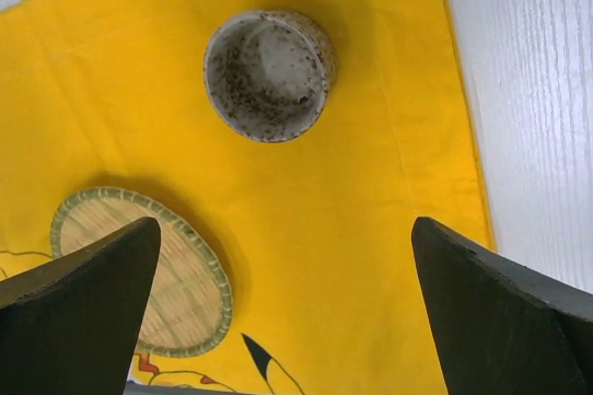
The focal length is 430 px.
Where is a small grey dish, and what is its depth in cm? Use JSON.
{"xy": [269, 68], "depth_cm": 26.3}
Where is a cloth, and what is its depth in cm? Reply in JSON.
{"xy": [74, 92], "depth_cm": 32.3}
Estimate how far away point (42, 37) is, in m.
0.311
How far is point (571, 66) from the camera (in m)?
0.217
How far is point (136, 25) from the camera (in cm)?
28.3
